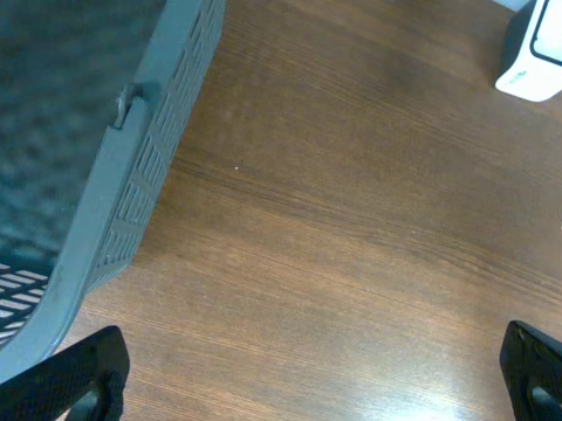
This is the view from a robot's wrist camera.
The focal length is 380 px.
Operator: The spot at pixel column 467, row 211 nearer to the lens than the spot at pixel column 142, row 76? Answer yes or no.
Robot: No.
Operator: the spot at pixel column 410, row 332 further than 70 cm from cam
Answer yes or no.
Robot: No.
Operator: What depth would a depth sensor at the camera report for the spot at pixel column 97, row 400? Answer in cm.
Robot: 8.9
Operator: In the actual world, the spot at pixel column 93, row 209 is how far from the spot at pixel column 97, row 400? Answer in cm.
Robot: 13.7
Operator: As seen in the photo, which lies farther from the camera: the spot at pixel column 93, row 209 or the spot at pixel column 198, row 215?
Robot: spot at pixel column 198, row 215
Operator: Not the pixel distance, the real one: how far is the spot at pixel column 467, row 211 from the spot at pixel column 410, row 332? Answer in cm.
Robot: 18.8
Operator: How far from the camera would you say the spot at pixel column 418, row 233 is? Answer in cm.
Robot: 50.2
